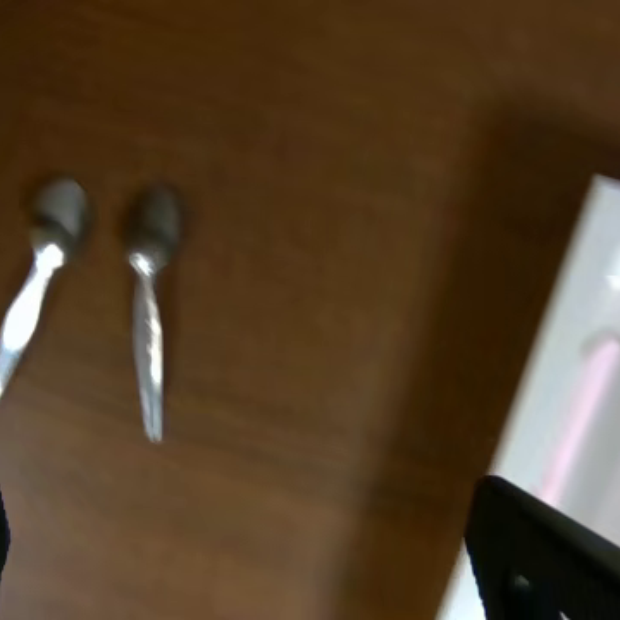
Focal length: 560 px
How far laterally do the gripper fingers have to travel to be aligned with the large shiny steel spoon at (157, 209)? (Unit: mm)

41 mm left.

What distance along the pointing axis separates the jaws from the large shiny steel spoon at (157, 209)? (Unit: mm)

~201 mm.

